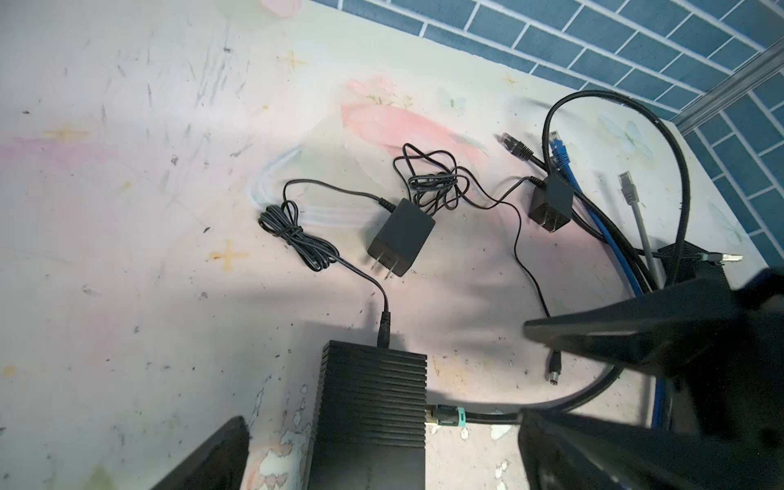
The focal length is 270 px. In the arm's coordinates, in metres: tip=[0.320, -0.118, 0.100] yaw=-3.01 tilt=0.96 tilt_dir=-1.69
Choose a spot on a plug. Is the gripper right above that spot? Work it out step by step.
Plug: at (441, 415)
Where the gripper would land: (337, 421)
Gap right in the picture ≈ 0.070 m
Gap up in the picture ≈ 0.002 m
Picture right, in the arm's axes = (cos(yaw), sin(yaw)) = (cos(-3.01), sin(-3.01)) = (-0.991, -0.131)
Picture up, in the arm's axes = (-sin(yaw), cos(yaw)) = (0.131, -0.991)
Move = gap right · picture right + gap up · picture up = 0.070 · (-0.991, -0.131) + 0.002 · (0.131, -0.991) = (-0.069, -0.011) m
New position = tip + move = (0.320, -0.118) + (-0.069, -0.011) = (0.251, -0.129) m
Length of the move = √((-0.069)² + (-0.011)²) = 0.070 m
Lined up (within 0.02 m)? 0.070 ≥ 0.02, so no
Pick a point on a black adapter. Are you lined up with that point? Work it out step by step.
Black adapter: at (401, 237)
Where the gripper would land: (337, 421)
Gap right in the picture ≈ 0.042 m
Gap up in the picture ≈ 0.118 m
Picture right, in the arm's axes = (cos(yaw), sin(yaw)) = (cos(-3.01), sin(-3.01)) = (-0.991, -0.131)
Picture up, in the arm's axes = (-sin(yaw), cos(yaw)) = (0.131, -0.991)
Move = gap right · picture right + gap up · picture up = 0.042 · (-0.991, -0.131) + 0.118 · (0.131, -0.991) = (-0.026, -0.122) m
New position = tip + move = (0.320, -0.118) + (-0.026, -0.122) = (0.294, -0.240) m
Length of the move = √((-0.026)² + (-0.122)²) = 0.125 m
Lined up (within 0.02 m)? 0.125 ≥ 0.02, so no
